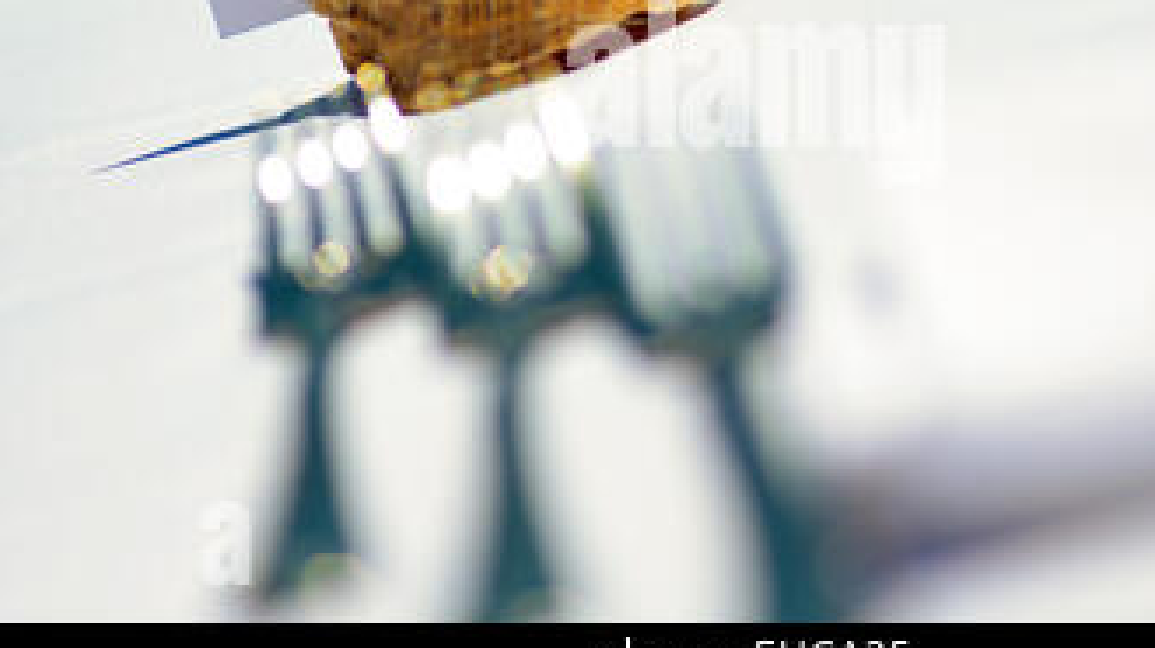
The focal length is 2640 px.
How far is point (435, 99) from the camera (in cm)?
48.9
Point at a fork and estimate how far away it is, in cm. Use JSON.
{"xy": [512, 306], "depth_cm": 40.1}
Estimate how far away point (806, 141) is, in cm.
43.9
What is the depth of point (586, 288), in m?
0.40
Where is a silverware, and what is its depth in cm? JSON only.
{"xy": [715, 324], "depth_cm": 38.2}
